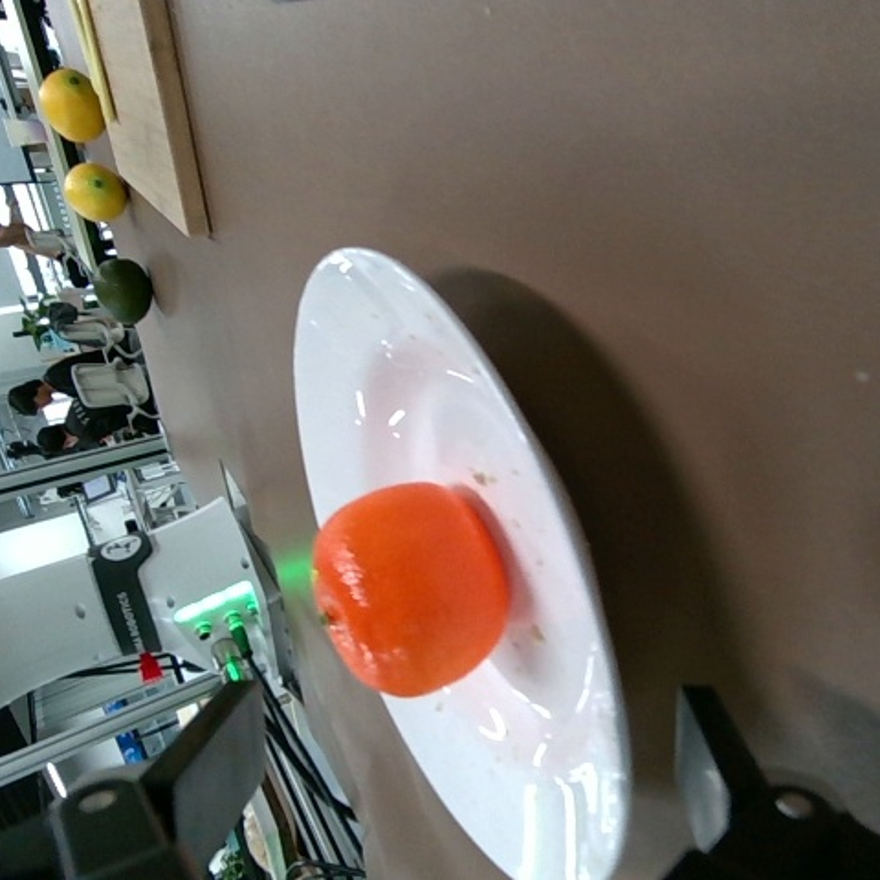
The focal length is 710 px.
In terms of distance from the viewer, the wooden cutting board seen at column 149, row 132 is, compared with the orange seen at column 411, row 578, farther.
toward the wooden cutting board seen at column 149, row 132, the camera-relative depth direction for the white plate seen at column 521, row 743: farther
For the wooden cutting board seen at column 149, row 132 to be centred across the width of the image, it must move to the right.
